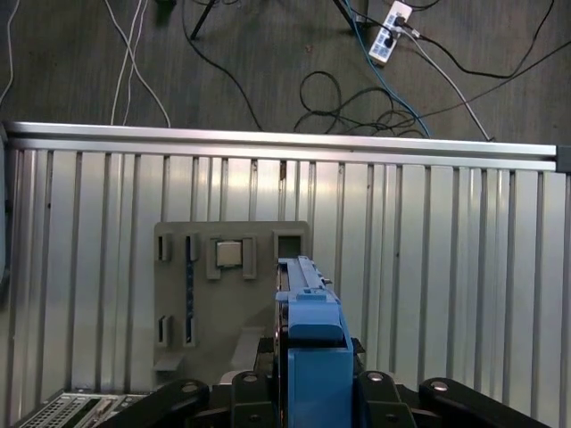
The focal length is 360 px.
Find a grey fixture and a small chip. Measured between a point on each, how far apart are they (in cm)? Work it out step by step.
Grey fixture: pixel (174, 303), depth ≈ 47.0 cm
Small chip: pixel (228, 254), depth ≈ 46.4 cm
Difference in the image plane ≈ 9.9 cm
Depth difference = 47.0 - 46.4 = 0.6 cm
Total distance = √(difference in the image plane² + depth difference²) = √(9.9² + 0.6²) = 9.9 cm
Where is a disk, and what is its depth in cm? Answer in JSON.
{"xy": [313, 356], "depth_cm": 11.3}
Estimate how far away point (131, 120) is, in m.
1.331
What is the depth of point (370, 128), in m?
1.341
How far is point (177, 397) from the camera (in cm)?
10.1
